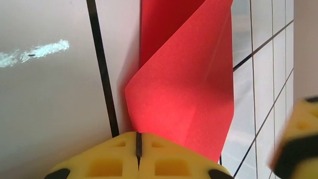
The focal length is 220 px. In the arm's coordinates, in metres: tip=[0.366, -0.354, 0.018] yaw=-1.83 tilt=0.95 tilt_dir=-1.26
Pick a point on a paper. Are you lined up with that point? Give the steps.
Paper: at (190, 72)
Spot straight below the gripper: (126, 140)
Error right in the picture ≈ 0.036 m
Error up in the picture ≈ 0.029 m
Picture right, in the arm's axes = (cos(yaw), sin(yaw)) = (cos(-1.83), sin(-1.83)) = (-0.256, -0.967)
Picture up, in the arm's axes = (-sin(yaw), cos(yaw)) = (0.967, -0.256)
Move = error right * picture right + error up * picture up = 0.036 * (-0.256, -0.967) + 0.029 * (0.967, -0.256) = (0.019, -0.042) m
New position = tip + move = (0.366, -0.354) + (0.019, -0.042) = (0.385, -0.396) m
Length of the move = sqrt(0.019^2 + (-0.042)^2) = 0.046 m
Lined up (within 0.02 m)? 0.046 >= 0.02, so no
